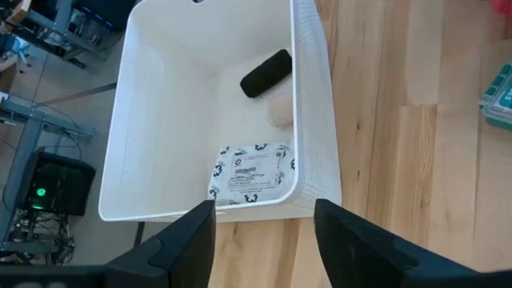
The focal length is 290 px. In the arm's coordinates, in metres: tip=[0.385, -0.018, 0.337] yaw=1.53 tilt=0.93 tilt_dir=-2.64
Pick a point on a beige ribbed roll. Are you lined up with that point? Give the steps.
Beige ribbed roll: pixel (279, 107)
Going straight down, the gripper lands at: (402, 264)
Error right in the picture ≈ -0.142 m
Error up in the picture ≈ 0.271 m
Picture right, in the arm's axes = (cos(yaw), sin(yaw)) = (cos(1.53), sin(1.53)) = (0.041, 0.999)
Picture up, in the arm's axes = (-sin(yaw), cos(yaw)) = (-0.999, 0.041)
Move = error right * picture right + error up * picture up = -0.142 * (0.041, 0.999) + 0.271 * (-0.999, 0.041) = (-0.277, -0.131) m
Target = tip + move = (0.385, -0.018) + (-0.277, -0.131) = (0.108, -0.149) m
Distance to move = sqrt((-0.277)^2 + (-0.131)^2) = 0.306 m
Lined up (within 0.02 m)? 0.306 >= 0.02, so no
